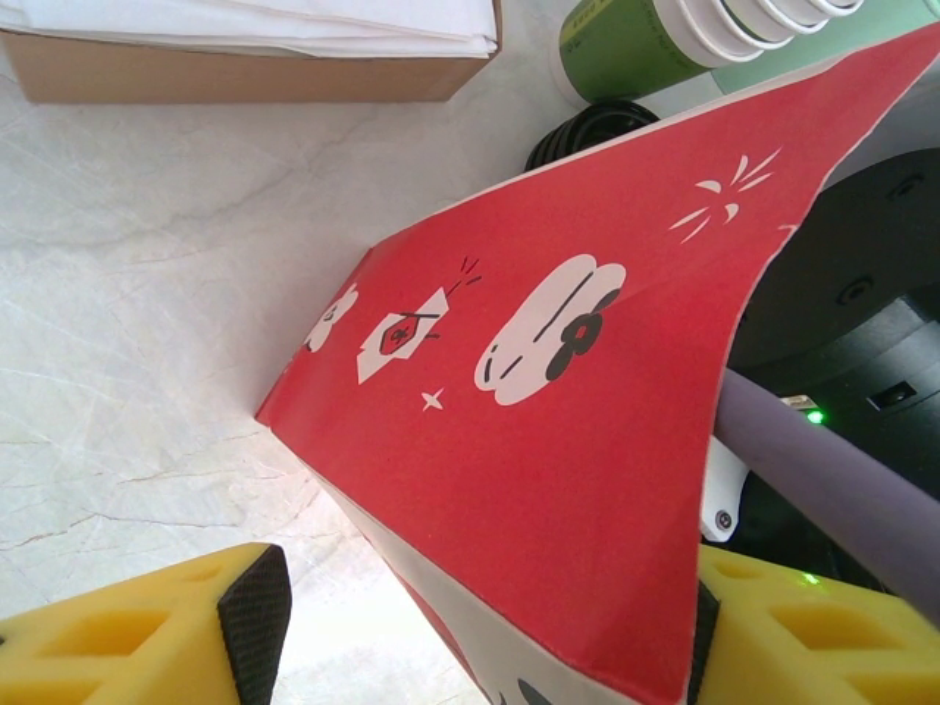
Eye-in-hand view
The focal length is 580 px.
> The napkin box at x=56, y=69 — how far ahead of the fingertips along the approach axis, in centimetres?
17.6 cm
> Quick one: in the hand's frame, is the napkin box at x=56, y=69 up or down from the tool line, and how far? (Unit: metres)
up by 0.074 m
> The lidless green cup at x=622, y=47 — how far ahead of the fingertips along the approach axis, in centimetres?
29.1 cm
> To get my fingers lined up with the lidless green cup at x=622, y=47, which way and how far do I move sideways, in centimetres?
right by 8.9 cm
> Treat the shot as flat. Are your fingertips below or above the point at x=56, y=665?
above
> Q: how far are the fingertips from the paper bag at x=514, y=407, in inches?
1.2 in
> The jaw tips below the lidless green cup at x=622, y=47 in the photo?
yes
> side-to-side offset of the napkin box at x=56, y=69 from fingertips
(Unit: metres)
left by 0.155 m
